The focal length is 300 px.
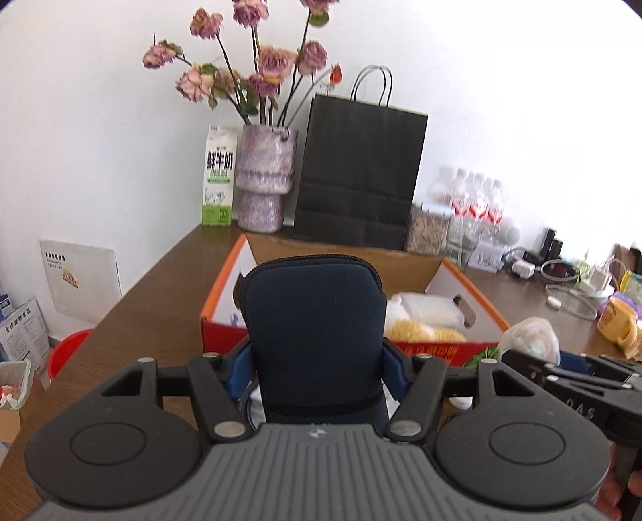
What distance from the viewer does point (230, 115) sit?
0.663 metres

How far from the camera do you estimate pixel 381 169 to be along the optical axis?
61.8 centimetres

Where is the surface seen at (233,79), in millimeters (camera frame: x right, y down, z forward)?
(-177, -393, 518)

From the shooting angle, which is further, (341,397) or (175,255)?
(175,255)

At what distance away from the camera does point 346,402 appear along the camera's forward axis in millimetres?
121

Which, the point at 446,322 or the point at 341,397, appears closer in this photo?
the point at 341,397

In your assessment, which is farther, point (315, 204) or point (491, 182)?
point (491, 182)

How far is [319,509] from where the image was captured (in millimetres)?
37

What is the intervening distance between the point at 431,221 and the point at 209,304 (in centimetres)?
56.5

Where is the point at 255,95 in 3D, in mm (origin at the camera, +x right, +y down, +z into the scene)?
(-136, -373, 560)

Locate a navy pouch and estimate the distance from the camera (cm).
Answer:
(315, 336), 11.8 cm

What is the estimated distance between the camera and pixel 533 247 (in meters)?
0.805

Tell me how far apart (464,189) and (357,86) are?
0.379 metres

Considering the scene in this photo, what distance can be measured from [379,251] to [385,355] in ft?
1.154

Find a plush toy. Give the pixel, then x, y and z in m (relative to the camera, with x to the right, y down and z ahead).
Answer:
(425,332), at (0.110, 0.066, 0.291)

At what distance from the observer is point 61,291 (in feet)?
2.839

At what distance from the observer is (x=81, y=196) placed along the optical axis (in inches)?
28.58

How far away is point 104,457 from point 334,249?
425 millimetres

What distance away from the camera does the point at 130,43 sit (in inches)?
21.42
